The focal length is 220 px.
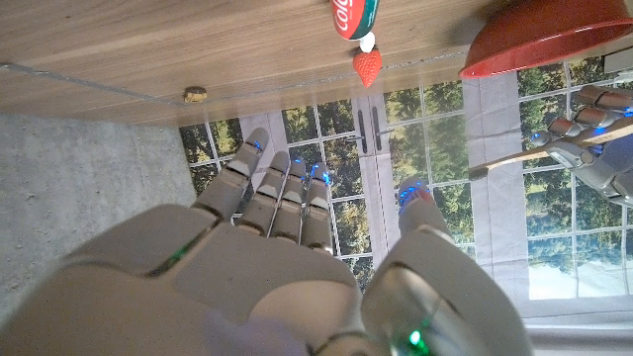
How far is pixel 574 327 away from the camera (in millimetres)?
718

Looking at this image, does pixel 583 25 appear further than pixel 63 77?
No

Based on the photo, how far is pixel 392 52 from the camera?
35.5 centimetres

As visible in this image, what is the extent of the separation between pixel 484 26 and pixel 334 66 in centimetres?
21.0

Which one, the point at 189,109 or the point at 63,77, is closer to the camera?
the point at 63,77

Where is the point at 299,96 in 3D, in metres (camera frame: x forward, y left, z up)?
(0.558, 0.054, 0.208)

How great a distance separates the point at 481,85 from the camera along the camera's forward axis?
2.128 ft

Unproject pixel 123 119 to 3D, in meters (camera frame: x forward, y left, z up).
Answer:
(0.527, 0.471, 0.146)

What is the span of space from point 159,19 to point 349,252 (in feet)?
2.39

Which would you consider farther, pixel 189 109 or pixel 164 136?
pixel 164 136

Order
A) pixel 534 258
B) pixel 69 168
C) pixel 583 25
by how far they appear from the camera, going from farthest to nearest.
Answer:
pixel 534 258, pixel 69 168, pixel 583 25

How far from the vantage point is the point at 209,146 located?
78.3cm

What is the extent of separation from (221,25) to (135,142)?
57.7cm

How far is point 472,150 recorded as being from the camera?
2.219 ft

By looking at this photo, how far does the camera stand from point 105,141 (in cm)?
53.8

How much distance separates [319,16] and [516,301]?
966mm

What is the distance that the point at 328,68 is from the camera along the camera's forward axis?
388mm

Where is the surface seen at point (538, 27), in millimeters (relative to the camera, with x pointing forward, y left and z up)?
(223, -220, 148)

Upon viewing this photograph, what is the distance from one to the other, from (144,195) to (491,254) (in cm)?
107.2

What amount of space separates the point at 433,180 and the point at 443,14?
1.717 feet

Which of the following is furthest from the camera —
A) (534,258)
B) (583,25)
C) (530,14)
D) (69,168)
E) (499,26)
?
(534,258)

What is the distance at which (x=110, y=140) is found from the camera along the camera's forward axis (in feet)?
1.80

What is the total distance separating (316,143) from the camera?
2.401ft
